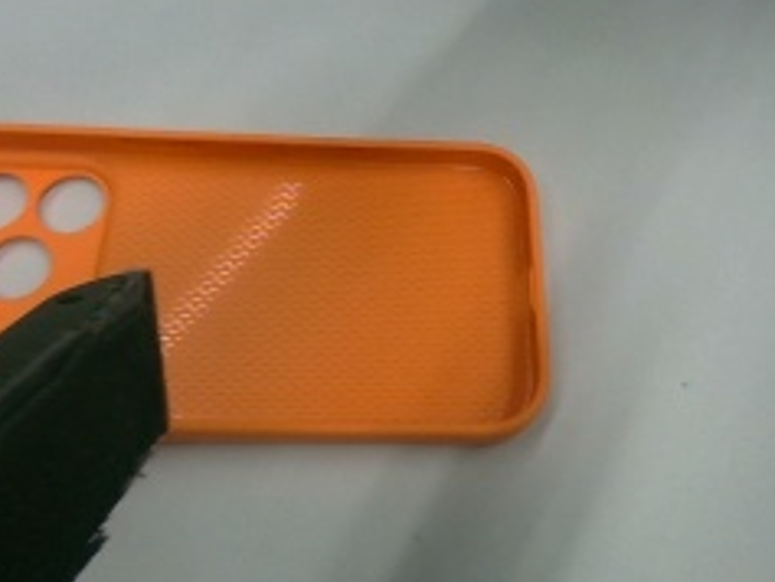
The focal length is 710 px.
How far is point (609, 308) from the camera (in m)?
0.174
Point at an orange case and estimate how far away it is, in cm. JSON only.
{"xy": [338, 253], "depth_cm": 17.5}
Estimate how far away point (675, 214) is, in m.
0.187
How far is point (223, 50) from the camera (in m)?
0.203
